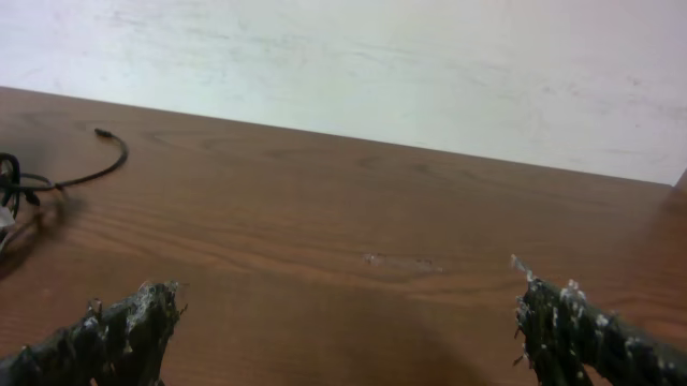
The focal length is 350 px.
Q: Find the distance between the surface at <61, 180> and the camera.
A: I'd say 40.2 cm.
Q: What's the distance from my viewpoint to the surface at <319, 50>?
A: It's roughly 52.6 cm from the lens.
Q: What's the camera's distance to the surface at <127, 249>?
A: 32.6 cm from the camera.
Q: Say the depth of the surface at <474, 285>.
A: It's about 33.7 cm away.
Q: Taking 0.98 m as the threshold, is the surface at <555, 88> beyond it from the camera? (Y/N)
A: N
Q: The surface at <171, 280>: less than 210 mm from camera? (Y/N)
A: N
